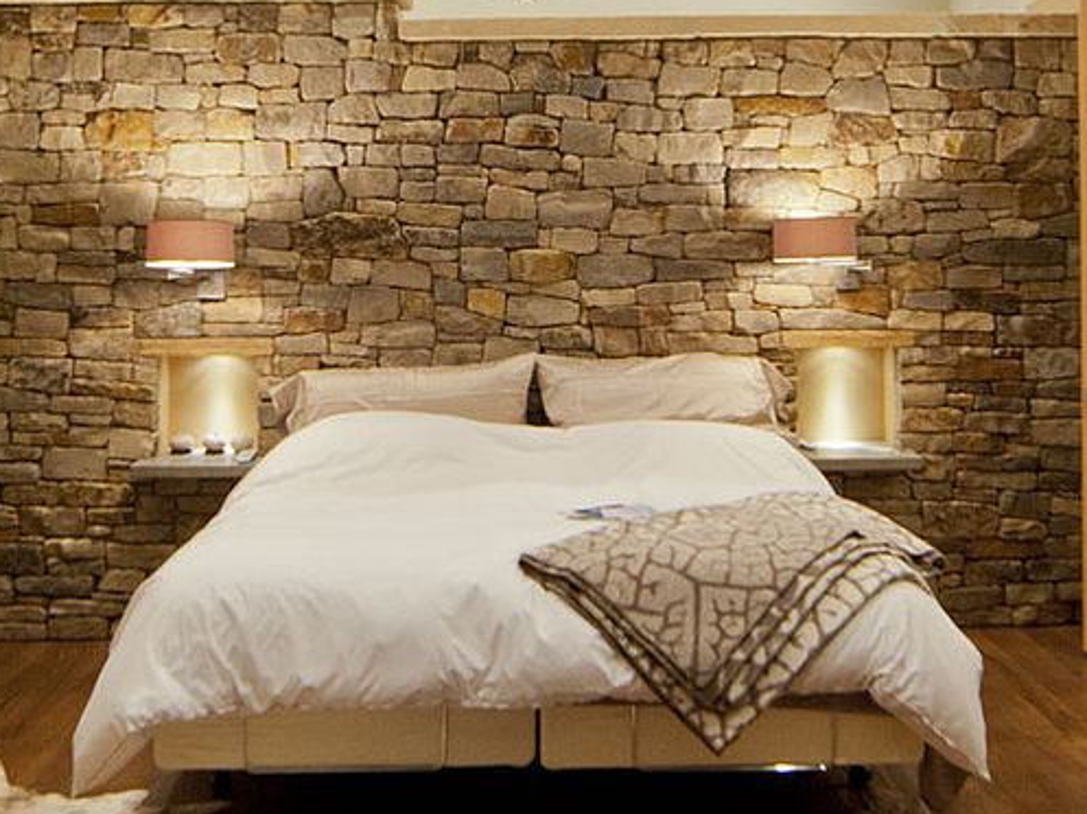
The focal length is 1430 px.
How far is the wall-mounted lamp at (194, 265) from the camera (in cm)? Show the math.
Opposite edges: (143, 259), (235, 259)
True span: about 33.4 cm
Span in pixels = 235 - 143 = 92 px
Distance = focal length * true span / span in pixels = 1430 * 33.4 / 92 = 519.2 cm
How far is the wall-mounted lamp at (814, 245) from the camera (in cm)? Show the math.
Opposite edges: (770, 242), (859, 242)
True span: about 32.9 cm
Span in pixels = 859 - 770 = 89 px
Distance = focal length * true span / span in pixels = 1430 * 32.9 / 89 = 528.6 cm
